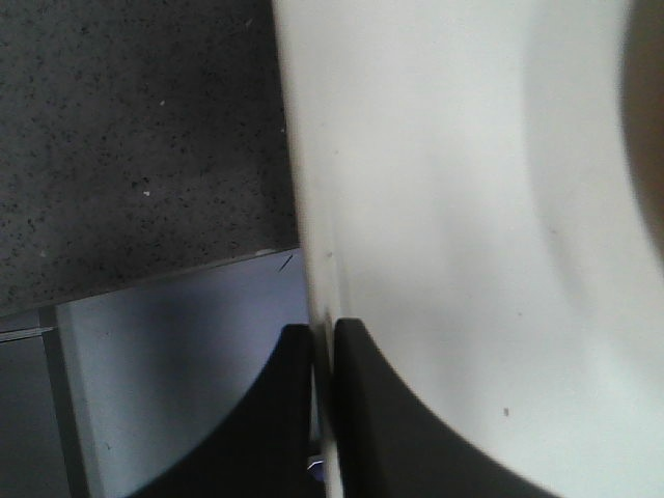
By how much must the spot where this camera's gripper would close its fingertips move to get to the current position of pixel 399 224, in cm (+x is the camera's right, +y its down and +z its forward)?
(2.2, -3.1, 2.3)

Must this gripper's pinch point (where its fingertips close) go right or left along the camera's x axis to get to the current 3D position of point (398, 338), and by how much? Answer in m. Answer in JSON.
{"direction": "right", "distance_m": 0.022}

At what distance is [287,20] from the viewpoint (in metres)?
0.146

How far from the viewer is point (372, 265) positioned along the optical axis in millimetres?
143

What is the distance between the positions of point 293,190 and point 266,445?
17.8cm

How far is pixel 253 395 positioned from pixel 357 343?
0.027 metres

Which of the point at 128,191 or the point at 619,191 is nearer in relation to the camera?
the point at 619,191

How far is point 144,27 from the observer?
246 mm

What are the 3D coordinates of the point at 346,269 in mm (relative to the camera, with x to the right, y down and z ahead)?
(7, 12, 142)

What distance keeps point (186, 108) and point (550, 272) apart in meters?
0.176

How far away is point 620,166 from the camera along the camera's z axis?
15.0cm

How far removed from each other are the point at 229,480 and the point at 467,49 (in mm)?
130

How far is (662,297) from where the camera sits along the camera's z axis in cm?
15.1

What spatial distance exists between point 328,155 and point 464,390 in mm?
76

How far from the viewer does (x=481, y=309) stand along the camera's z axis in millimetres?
145

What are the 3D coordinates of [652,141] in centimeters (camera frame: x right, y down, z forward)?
(9.8, -2.5, 15.2)

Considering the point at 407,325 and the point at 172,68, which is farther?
the point at 172,68

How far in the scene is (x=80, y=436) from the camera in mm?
926

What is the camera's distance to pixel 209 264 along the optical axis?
0.797 ft

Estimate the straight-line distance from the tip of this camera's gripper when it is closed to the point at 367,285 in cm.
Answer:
2.9

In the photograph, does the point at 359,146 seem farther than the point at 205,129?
No

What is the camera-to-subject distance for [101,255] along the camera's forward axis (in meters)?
0.234

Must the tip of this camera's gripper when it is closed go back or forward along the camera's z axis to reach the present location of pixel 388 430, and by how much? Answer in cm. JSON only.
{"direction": "back", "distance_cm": 4.6}

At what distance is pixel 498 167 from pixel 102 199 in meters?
0.174

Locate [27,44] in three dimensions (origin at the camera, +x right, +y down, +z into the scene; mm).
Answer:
(-136, -85, 241)
